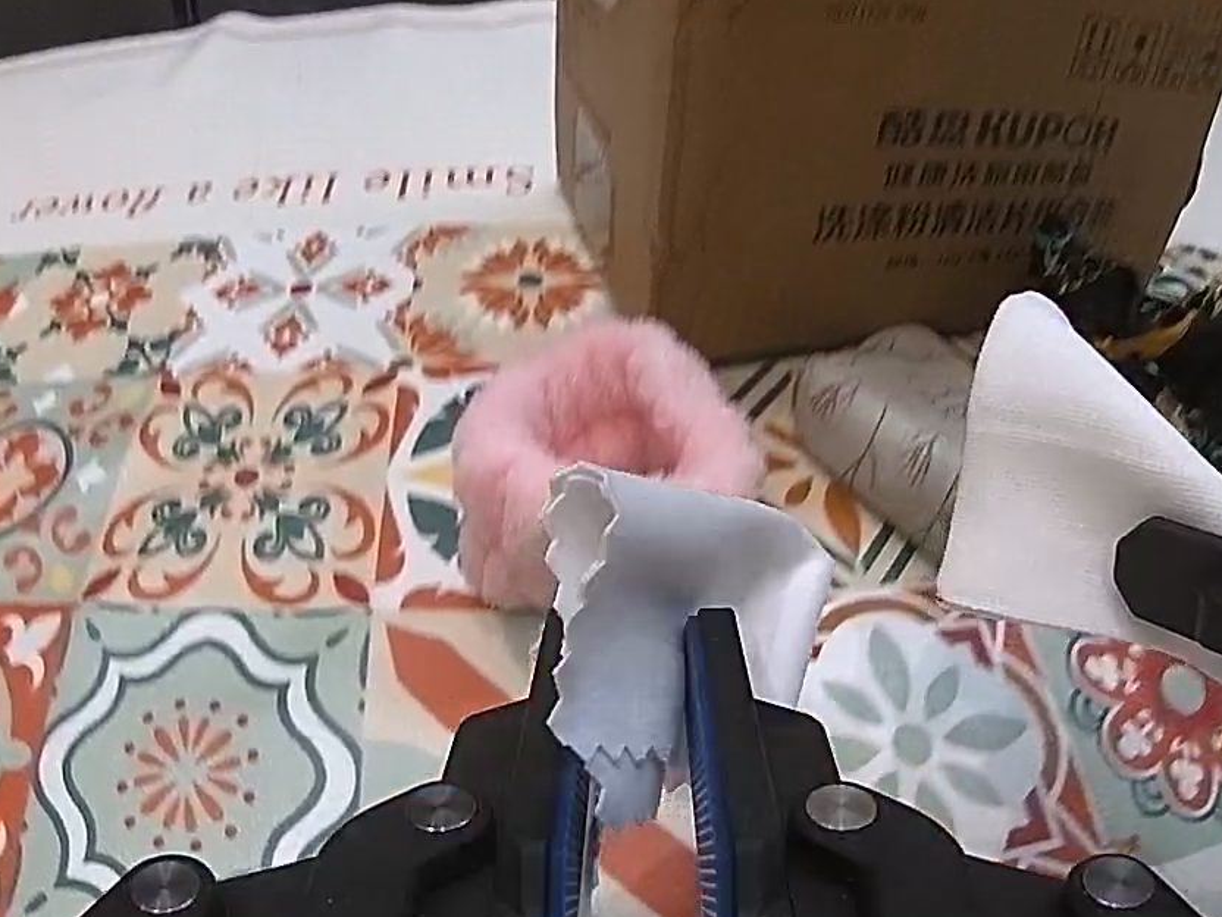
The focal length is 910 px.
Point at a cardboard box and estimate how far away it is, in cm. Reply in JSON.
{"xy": [832, 94], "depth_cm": 24.4}
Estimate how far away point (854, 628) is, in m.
0.236
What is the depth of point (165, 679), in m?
0.209
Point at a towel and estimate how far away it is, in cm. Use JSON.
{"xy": [644, 551], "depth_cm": 9.7}
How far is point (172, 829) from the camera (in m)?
0.179
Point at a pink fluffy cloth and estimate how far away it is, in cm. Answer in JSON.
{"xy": [619, 393], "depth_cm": 23.7}
